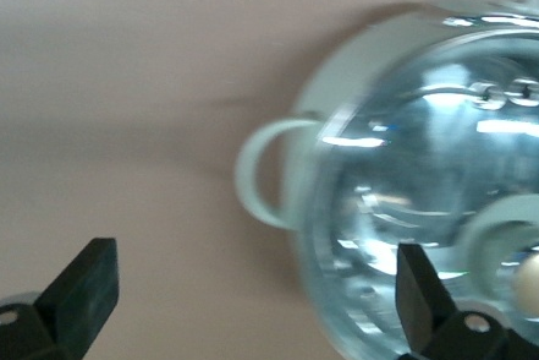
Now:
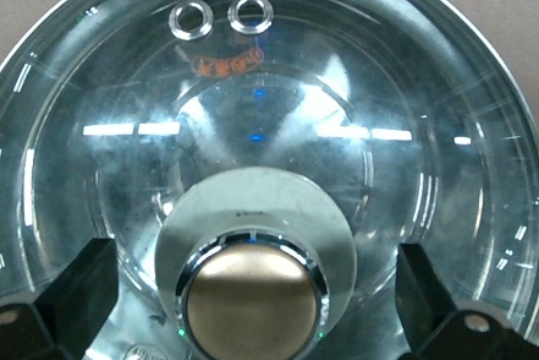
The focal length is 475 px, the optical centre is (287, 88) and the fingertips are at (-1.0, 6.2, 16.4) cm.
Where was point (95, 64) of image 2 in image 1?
[412, 121]
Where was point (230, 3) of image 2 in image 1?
[511, 83]
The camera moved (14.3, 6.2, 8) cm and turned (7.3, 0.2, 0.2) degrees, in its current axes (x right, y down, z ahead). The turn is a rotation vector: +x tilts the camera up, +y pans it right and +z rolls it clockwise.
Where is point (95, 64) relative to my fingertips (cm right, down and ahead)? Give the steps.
In image 1: (412, 121)
Lens distortion: small
Corrected for the turn = (412, 121) rotated by (-7.3, -0.2, -0.2) degrees = (413, 182)
Parallax in x = 413 - 95 = 318 px
Pixels from centre = 413 - 287 = 126 px
Depth = (focal length × move right - pixels from centre × move ahead) / parallax = (475 × 14.3 - 126 × 8) / 318 = (6792.5 - 1008) / 318 = 5784.5 / 318 = 18.2 cm
Right of the camera = (x - centre x) × depth / focal length = (95 - 287) × 18.2 / 475 = -7.4 cm
Down from the camera = (y - centre y) × depth / focal length = (64 - 88) × 18.2 / 475 = -0.9 cm
Offset = (right, down, depth) - fingertips = (-7.4, -0.9, 18.2) - (-1.0, 6.2, 16.4) = (-6.4, -7.1, 1.8) cm
Would the fingertips close on that exact spot? no
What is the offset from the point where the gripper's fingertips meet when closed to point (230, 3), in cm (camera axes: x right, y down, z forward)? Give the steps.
In image 1: (511, 83)
Lens distortion: small
Corrected for the turn = (511, 83) rotated by (-7.3, -0.2, -0.2) degrees = (511, 143)
Parallax in x = 511 - 230 = 281 px
Pixels from centre = 511 - 287 = 224 px
Depth = (focal length × move right - pixels from centre × move ahead) / parallax = (475 × 14.3 - 224 × 8) / 281 = (6792.5 - 1792) / 281 = 5000.5 / 281 = 17.8 cm
Right of the camera = (x - centre x) × depth / focal length = (230 - 287) × 17.8 / 475 = -2.1 cm
Down from the camera = (y - centre y) × depth / focal length = (3 - 88) × 17.8 / 475 = -3.2 cm
Offset = (right, down, depth) - fingertips = (-2.1, -3.2, 17.8) - (-1.0, 6.2, 16.4) = (-1.1, -9.4, 1.4) cm
Would the fingertips close on that exact spot? no
